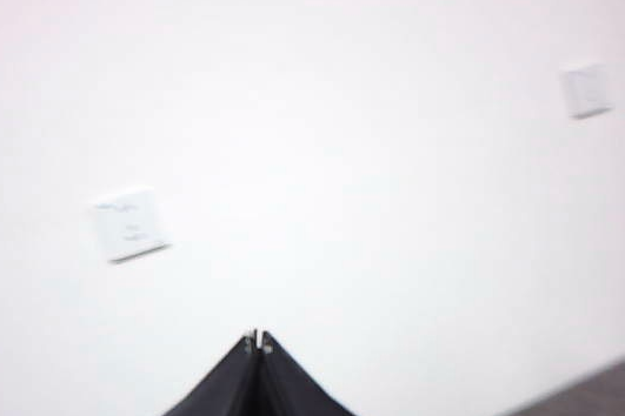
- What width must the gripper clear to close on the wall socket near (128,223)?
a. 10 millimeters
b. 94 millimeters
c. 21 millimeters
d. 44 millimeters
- b
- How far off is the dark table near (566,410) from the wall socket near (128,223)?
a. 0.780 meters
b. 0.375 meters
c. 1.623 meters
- a
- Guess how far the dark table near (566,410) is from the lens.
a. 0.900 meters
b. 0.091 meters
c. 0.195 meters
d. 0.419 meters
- a
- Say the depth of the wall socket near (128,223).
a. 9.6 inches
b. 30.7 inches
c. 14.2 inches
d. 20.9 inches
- b
